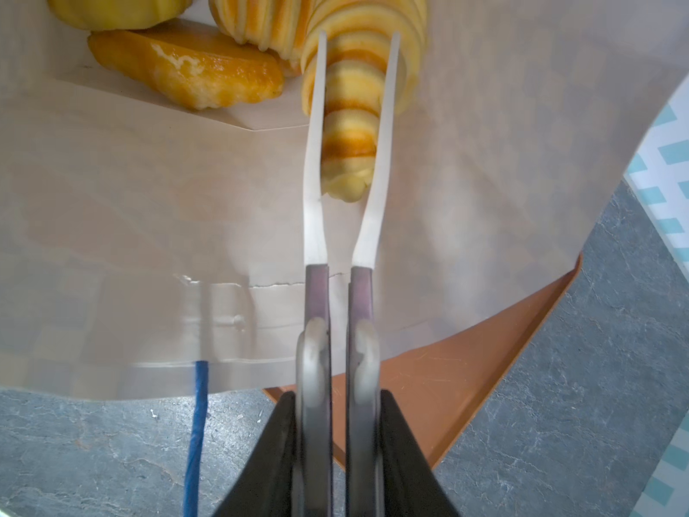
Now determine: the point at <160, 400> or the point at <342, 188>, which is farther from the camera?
Comparing the point at <342, 188> and the point at <160, 400>, the more distant object is the point at <160, 400>.
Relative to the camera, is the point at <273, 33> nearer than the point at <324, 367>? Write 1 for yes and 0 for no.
0
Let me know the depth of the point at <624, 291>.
Measured from the camera, the point at <624, 291> is 43.0 cm away.
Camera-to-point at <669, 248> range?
From the viewpoint of this photo, the point at <669, 248> is 48.3 cm away.
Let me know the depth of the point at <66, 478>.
In camera coordinates, the point at <66, 478> has a depth of 24.7 cm.
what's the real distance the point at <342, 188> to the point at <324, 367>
The point at <324, 367> lies at a distance from the point at <342, 188> of about 8.1 cm.
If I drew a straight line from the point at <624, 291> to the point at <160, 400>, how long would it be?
The straight-line distance between the point at <624, 291> and the point at <160, 400> is 60.0 cm.
